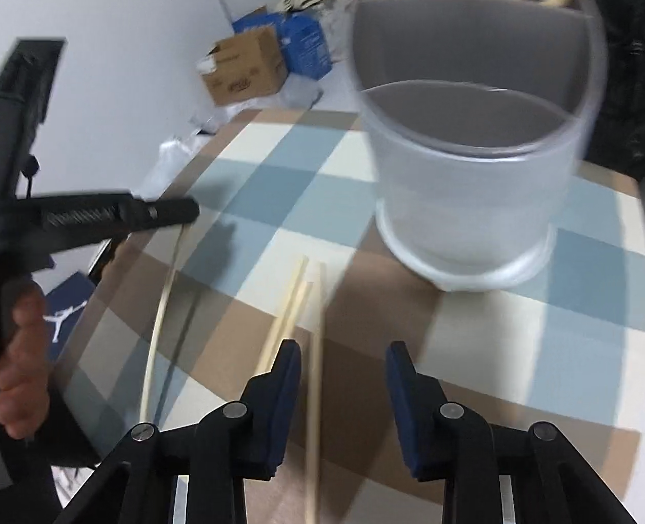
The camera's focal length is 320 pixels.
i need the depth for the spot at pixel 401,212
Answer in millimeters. It's about 146 millimeters away.
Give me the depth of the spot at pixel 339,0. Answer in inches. Roughly 41.5 inches from the viewpoint.
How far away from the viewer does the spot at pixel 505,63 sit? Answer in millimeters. Estimated at 103 millimeters.
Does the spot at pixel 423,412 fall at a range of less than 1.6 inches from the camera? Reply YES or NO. NO
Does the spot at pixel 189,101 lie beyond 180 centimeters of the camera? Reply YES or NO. NO
